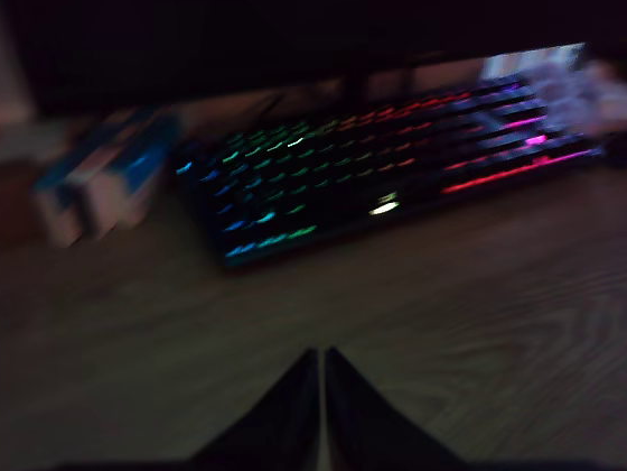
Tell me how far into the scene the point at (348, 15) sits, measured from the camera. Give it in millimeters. Approximately 343 millimeters.
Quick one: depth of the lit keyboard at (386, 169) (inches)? Approximately 15.8 inches.
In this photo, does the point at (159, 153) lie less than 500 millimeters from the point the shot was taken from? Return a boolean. True
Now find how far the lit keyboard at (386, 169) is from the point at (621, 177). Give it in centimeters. Approximately 23.6 centimeters.
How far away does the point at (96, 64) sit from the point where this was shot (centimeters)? Approximately 29.8 centimeters.
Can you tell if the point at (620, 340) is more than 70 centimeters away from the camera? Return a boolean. False
